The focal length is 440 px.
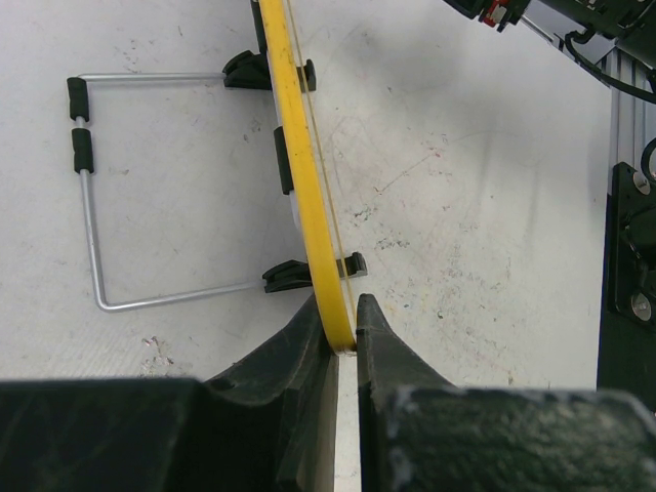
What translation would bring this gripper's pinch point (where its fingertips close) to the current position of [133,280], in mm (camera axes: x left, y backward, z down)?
(123, -126, 2)

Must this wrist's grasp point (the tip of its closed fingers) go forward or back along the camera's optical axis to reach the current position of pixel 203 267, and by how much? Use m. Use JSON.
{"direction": "forward", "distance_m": 0.144}

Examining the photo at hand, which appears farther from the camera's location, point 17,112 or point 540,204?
point 540,204

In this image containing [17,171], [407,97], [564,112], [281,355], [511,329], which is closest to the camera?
[281,355]

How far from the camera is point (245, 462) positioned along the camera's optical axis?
5.4 centimetres

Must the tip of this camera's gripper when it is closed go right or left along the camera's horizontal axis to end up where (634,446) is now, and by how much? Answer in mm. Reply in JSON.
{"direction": "right", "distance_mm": 16}

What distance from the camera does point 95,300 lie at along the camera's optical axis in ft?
0.867

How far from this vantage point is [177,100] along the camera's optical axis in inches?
12.72

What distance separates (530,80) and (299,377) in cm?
52.1

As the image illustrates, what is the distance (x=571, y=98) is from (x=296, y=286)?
430 millimetres

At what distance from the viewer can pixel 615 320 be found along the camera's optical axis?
1.380 ft

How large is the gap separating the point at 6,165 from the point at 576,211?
487mm

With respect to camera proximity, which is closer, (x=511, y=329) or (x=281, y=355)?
(x=281, y=355)

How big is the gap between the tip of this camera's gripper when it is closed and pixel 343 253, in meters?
0.184

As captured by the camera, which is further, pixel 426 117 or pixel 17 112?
pixel 426 117

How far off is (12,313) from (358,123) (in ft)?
0.894

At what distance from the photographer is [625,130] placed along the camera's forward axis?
540mm

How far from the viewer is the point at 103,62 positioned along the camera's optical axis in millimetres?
312

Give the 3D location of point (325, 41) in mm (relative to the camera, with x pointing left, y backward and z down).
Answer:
(1, -394, -180)

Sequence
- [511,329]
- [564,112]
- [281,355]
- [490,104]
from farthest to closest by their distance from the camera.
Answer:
[564,112] → [490,104] → [511,329] → [281,355]

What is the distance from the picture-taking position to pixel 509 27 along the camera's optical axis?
20.09 inches

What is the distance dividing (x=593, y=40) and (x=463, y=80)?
28.7 cm

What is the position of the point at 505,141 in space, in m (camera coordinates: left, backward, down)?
(-0.183, -0.443, -0.107)

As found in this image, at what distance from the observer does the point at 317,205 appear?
0.101 m

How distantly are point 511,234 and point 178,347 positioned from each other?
0.996 feet

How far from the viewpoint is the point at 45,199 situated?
0.892 feet

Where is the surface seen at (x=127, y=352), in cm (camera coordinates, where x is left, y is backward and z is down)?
(11.4, -26.1, 6.1)
